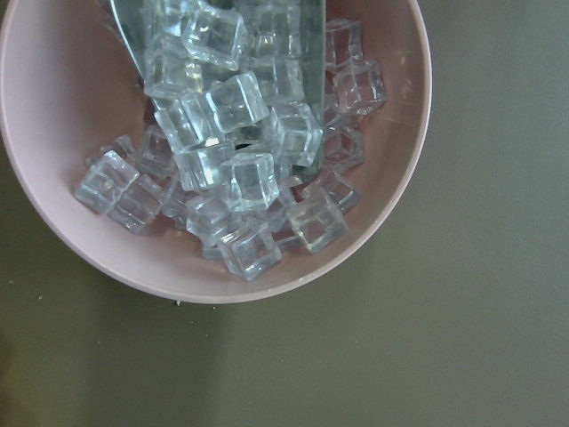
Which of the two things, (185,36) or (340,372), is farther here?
(340,372)

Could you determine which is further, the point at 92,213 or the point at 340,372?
the point at 340,372

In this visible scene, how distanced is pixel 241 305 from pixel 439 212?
153 mm

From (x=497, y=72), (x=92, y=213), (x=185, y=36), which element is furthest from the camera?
(x=497, y=72)

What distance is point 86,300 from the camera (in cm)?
29.3

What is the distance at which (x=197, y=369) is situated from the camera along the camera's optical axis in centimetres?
29.5

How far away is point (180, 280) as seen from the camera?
0.208 m

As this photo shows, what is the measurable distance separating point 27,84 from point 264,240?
13.9 centimetres

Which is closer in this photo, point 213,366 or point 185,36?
point 185,36

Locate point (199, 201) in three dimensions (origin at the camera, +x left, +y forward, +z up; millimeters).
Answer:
(44, 211, 5)

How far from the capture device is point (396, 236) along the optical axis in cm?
28.7

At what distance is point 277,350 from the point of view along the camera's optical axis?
29.3cm

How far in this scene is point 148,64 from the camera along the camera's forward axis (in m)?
0.198

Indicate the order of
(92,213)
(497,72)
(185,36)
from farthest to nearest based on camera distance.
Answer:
(497,72) > (92,213) > (185,36)

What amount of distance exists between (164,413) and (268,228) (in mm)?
178

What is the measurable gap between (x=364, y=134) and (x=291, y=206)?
0.220ft

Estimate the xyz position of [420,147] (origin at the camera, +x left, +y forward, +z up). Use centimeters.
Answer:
(-6.1, 18.7, 3.0)

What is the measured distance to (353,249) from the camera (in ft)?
0.625

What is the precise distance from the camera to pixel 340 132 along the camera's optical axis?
236 mm

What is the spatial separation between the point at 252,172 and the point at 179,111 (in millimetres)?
46

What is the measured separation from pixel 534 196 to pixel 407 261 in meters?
0.098

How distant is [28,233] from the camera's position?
0.292m

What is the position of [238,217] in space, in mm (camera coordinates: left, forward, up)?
(24, 208, -3)
